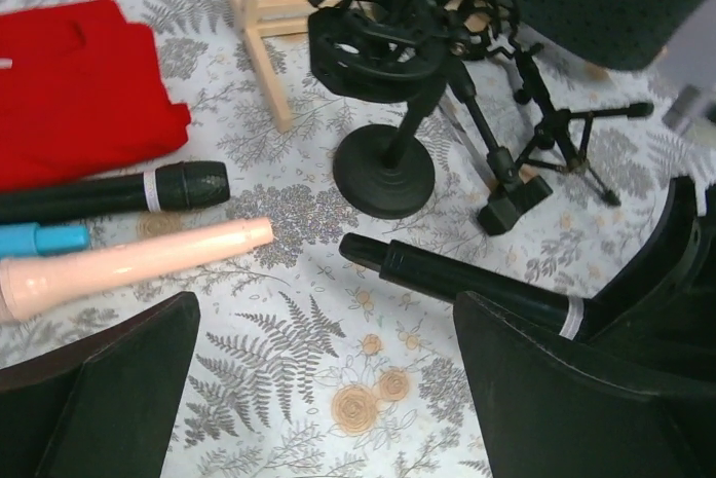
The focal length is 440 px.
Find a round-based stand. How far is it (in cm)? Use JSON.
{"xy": [388, 192], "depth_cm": 44.3}
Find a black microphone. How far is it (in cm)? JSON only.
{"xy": [186, 185], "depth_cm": 37.5}
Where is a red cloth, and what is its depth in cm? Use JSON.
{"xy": [43, 122], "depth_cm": 38.4}
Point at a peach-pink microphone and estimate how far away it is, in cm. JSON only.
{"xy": [13, 288], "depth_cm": 31.3}
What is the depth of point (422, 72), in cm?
27.1
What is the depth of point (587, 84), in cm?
59.8
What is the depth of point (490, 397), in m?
0.116
